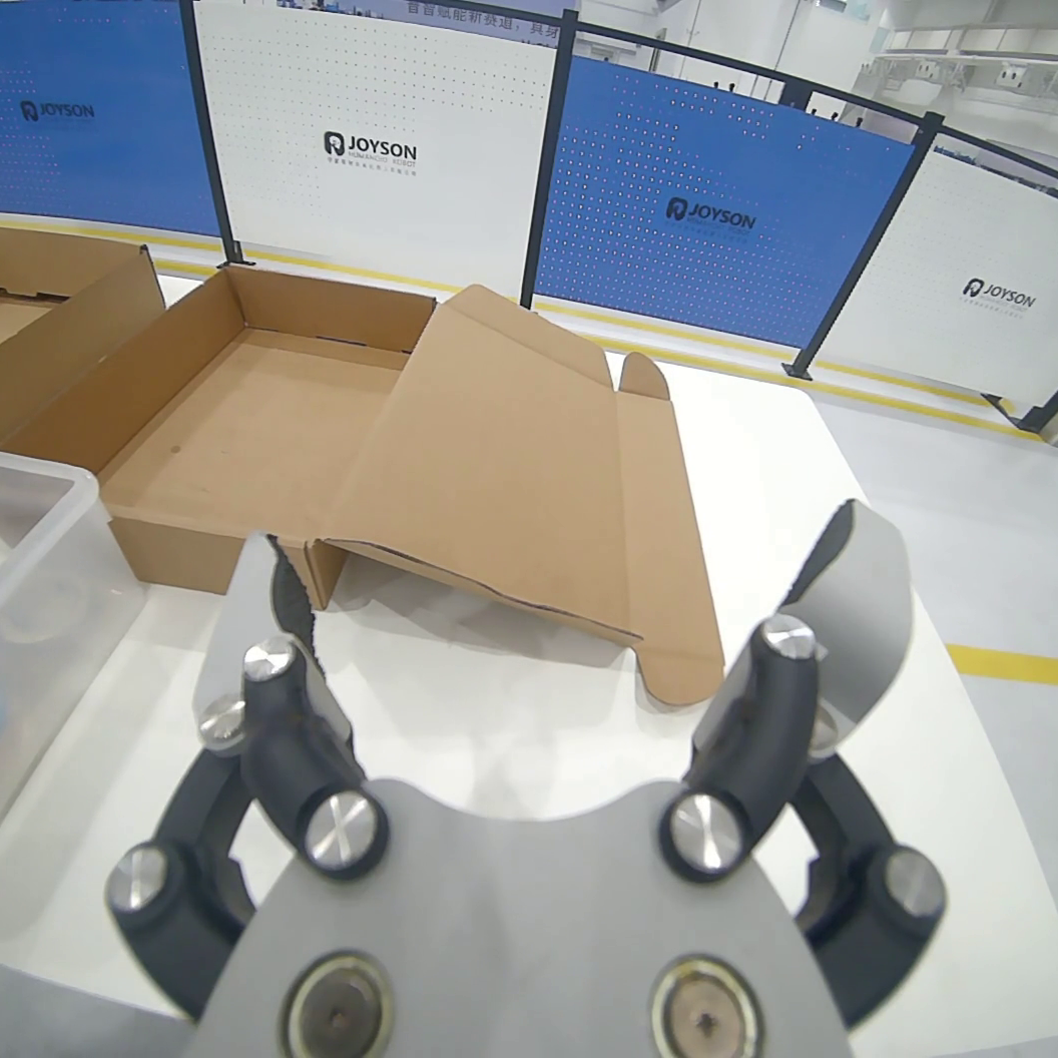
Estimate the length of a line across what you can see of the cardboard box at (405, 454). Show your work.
Actual size ≈ 48.2 cm
Edge pixels: (81, 379), (696, 523)
Size in pixels = sqrt((696 - 81)^2 + (523 - 379)^2) = 632 px
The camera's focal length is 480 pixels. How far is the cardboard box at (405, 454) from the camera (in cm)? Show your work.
Distance = focal length * actual size / size in pixels = 480 * 48.2 / 632 = 36.6 cm
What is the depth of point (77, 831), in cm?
20.2
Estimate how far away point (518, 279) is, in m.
2.34
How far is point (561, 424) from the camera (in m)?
0.42
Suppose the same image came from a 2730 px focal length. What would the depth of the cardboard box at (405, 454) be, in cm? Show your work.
Distance = focal length * actual size / size in pixels = 2730 * 48.2 / 632 = 208.2 cm
